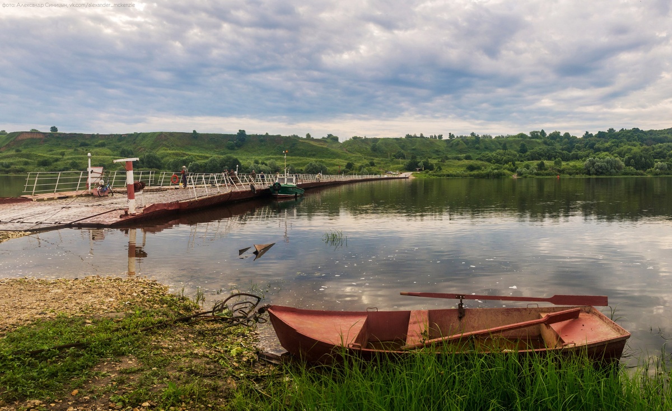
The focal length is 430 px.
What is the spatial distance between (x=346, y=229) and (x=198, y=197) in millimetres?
15924

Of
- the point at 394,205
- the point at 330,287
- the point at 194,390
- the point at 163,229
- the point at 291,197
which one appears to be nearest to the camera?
the point at 194,390

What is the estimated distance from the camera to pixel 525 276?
15.6 m

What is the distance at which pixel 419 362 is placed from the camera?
6.35 metres

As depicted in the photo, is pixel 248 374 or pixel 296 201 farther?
pixel 296 201

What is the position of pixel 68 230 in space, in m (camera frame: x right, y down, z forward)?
(-14.15, 1.35, 22.73)

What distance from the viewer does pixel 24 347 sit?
664cm

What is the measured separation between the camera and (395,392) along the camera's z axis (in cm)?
581

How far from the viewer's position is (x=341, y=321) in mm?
8438

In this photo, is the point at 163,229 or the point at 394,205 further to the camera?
the point at 394,205

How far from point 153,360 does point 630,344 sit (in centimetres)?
970

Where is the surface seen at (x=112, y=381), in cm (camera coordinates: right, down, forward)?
(-319, 252, 615)

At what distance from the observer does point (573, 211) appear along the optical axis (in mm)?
38125

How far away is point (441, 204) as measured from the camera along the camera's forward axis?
4809 cm

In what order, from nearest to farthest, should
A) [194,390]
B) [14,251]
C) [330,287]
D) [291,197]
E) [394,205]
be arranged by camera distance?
[194,390] < [330,287] < [14,251] < [394,205] < [291,197]

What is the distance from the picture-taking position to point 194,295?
12.4 metres

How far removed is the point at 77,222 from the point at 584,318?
81.7ft

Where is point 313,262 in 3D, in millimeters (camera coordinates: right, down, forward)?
(-940, 2355, 17797)

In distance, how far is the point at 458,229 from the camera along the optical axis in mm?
27312

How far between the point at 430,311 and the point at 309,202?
143ft

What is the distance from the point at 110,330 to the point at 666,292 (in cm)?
1558

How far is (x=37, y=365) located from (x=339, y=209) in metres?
35.8
